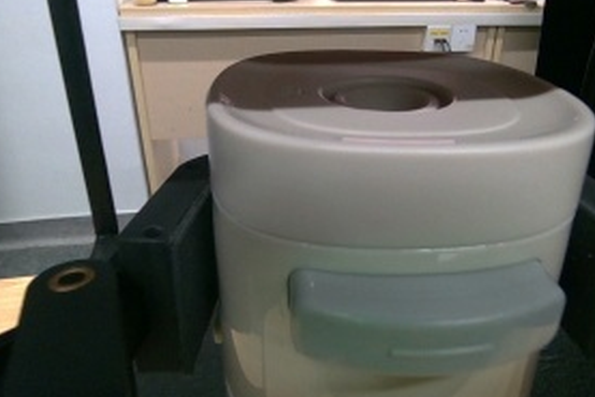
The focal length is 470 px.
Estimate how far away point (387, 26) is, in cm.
151.2
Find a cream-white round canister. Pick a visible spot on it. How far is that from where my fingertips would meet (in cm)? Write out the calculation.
Where the fingertips would meet: at (361, 185), depth ≈ 11.4 cm
Cream-white round canister: at (398, 219), depth ≈ 6.2 cm
Ahead = object depth - fingertip depth = 6.2 - 11.4 = -5.2 cm
Right of the fingertips ≈ 0.0 cm
Down from the fingertips ≈ 0.1 cm
Straight-line distance = √(ahead² + right² + down²) = √((-5.2)² + 0.0² + 0.1²) = 5.2 cm
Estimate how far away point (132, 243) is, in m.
0.07
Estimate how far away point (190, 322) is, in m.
0.08
